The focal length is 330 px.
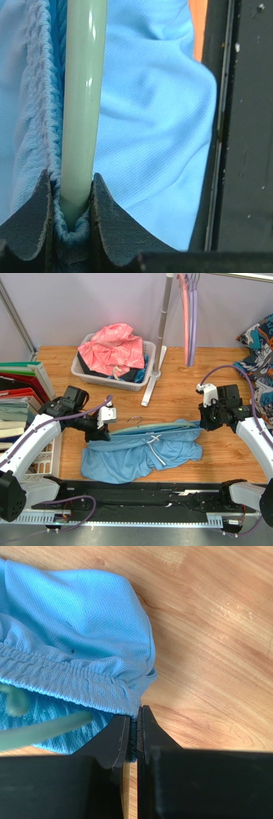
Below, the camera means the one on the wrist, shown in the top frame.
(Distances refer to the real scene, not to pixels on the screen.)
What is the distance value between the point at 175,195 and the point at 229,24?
0.544 ft

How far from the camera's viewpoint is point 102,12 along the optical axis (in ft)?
0.326

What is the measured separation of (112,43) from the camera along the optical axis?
272 millimetres

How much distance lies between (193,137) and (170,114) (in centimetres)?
2.7

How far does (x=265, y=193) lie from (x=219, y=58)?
13.0 cm

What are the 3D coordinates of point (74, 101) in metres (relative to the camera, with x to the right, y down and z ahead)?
(-0.020, -0.011, 0.104)

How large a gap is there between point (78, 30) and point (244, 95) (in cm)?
25.0

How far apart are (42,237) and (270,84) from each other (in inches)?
11.62

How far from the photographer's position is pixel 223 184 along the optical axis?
0.316 m

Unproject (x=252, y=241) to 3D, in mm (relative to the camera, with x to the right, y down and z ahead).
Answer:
(102, 95, 320)

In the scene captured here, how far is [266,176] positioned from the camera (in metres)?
0.324

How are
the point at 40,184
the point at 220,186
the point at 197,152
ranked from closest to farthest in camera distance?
the point at 40,184 < the point at 197,152 < the point at 220,186

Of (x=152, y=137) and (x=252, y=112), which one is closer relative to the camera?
(x=152, y=137)

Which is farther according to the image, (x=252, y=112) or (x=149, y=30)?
(x=252, y=112)

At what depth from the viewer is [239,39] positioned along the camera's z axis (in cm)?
32.2

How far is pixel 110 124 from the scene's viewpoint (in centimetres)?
27.1

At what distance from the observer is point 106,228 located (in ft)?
0.286

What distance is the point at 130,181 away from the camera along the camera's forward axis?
0.263 meters

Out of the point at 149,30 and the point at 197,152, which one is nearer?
the point at 149,30

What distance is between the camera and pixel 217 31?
32.2 cm

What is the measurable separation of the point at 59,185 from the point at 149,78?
17.5 cm

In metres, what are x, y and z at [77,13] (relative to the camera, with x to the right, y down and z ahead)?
(-0.018, -0.037, 0.097)

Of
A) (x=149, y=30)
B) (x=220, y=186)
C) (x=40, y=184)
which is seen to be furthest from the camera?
(x=220, y=186)
